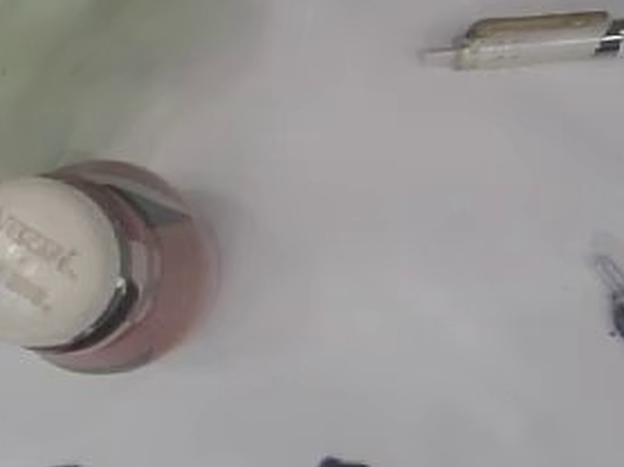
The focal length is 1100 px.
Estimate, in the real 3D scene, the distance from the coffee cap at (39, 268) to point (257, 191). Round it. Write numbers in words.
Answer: Seventeen centimetres.
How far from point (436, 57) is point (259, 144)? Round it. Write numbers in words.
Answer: Six centimetres.
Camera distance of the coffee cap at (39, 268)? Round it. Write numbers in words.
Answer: Twenty centimetres.
